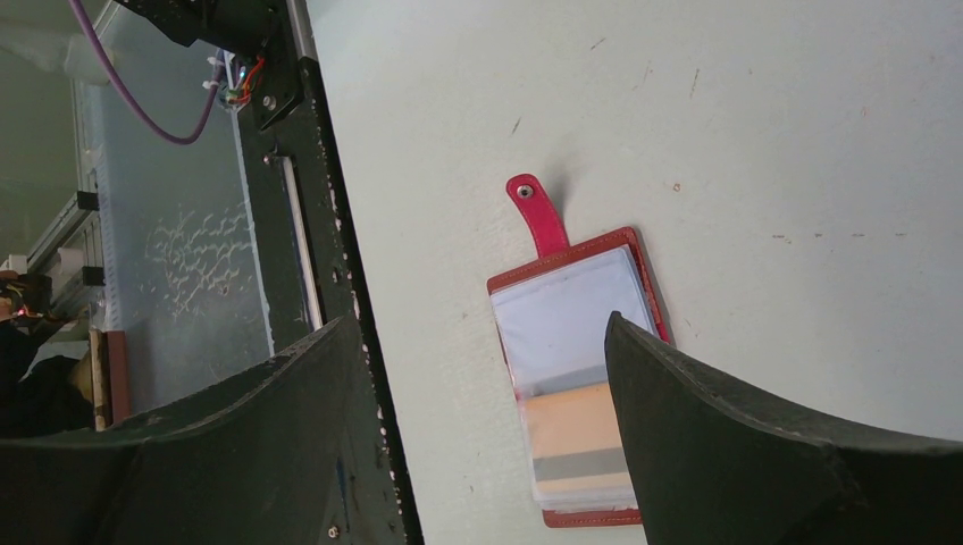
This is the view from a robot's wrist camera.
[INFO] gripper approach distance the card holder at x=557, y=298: 3.7 inches.
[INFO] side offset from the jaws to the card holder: Right by 1.8 inches.
